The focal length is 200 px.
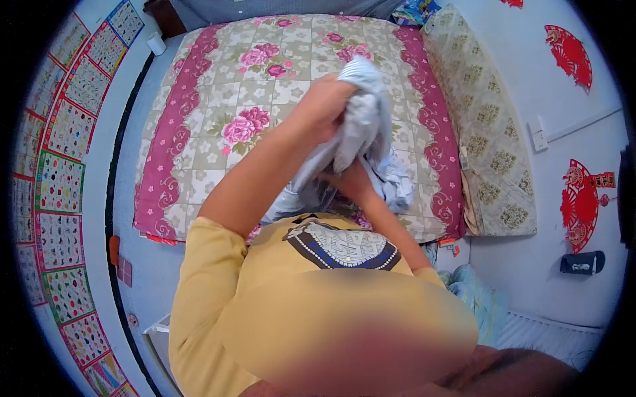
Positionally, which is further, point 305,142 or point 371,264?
point 371,264

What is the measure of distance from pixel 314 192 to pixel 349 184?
295 mm

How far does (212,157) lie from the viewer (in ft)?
3.219

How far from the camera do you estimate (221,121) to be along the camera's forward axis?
1012 mm

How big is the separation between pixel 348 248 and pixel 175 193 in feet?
3.537

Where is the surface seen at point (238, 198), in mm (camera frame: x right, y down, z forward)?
(-123, 6, 284)

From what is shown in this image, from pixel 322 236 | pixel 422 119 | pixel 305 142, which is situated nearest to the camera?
pixel 305 142

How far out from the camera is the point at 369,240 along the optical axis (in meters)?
0.320

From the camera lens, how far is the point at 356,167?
1.528 feet

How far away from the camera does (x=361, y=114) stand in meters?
0.257

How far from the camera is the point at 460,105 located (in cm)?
101.7

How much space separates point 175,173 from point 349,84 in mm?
1132

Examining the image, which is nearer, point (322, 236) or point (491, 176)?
point (322, 236)

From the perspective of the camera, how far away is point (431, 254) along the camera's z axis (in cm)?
108.4

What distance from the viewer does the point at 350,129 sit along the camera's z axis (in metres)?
0.273

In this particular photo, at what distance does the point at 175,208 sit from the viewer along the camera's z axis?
3.006 feet

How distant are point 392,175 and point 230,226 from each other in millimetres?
870

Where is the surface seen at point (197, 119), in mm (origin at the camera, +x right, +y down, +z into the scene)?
(-738, -452, 998)

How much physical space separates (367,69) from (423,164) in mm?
1044

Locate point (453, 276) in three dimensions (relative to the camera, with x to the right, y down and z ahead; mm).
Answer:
(708, 439, 853)

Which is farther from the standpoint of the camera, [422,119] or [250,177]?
[422,119]

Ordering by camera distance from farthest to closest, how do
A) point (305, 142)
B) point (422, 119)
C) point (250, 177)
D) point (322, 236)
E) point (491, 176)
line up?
point (422, 119), point (491, 176), point (322, 236), point (250, 177), point (305, 142)

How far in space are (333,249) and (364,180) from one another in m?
0.223
